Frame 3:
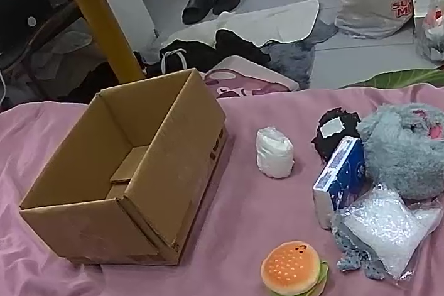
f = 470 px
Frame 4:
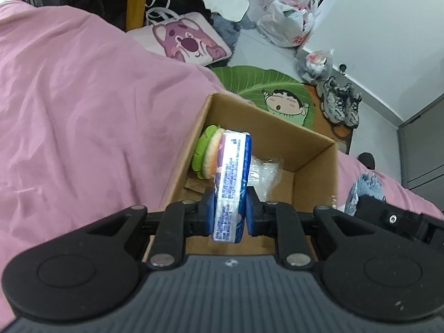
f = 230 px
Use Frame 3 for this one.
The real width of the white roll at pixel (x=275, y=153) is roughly 4.1 cm.
